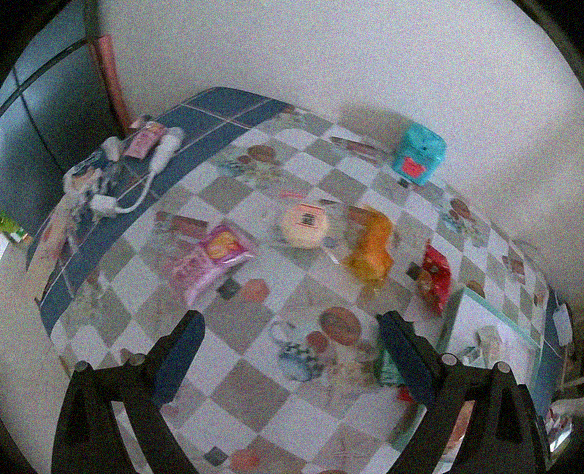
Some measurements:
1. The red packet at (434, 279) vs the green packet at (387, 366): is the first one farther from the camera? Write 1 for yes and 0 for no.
1
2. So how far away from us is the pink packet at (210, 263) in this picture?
0.225 m
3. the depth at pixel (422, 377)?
0.062 m
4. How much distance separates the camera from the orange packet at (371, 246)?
0.238 m
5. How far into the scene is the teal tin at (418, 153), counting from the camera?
0.303 m
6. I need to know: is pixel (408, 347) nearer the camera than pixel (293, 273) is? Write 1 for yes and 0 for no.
1
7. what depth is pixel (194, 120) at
0.412 m
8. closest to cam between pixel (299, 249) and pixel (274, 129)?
Pixel (299, 249)
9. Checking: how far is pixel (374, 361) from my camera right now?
0.221 m
